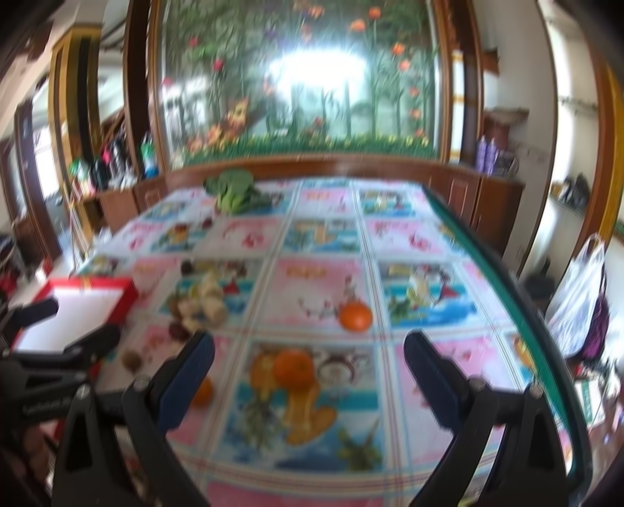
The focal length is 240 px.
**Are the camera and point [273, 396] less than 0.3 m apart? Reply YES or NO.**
YES.

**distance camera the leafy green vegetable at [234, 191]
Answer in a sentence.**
The leafy green vegetable at [234, 191] sits 0.494 m from the camera.

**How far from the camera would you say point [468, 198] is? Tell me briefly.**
The camera is separated from point [468, 198] by 1.185 m.

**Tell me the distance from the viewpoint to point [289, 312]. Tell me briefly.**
The camera depth at point [289, 312] is 0.268 m.

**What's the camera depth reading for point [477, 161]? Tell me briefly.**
The camera is separated from point [477, 161] by 1.101 m.

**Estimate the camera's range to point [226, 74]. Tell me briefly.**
The distance from the camera to point [226, 74] is 1.037 m.

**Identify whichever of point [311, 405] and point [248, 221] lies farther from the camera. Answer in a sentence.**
Given point [311, 405] and point [248, 221], the farther one from the lens is point [248, 221].

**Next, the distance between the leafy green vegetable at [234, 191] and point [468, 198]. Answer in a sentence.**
As the crow flies, the leafy green vegetable at [234, 191] to point [468, 198] is 1.341 m.

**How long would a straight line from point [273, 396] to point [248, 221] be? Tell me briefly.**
Point [273, 396] and point [248, 221] are 0.370 m apart.

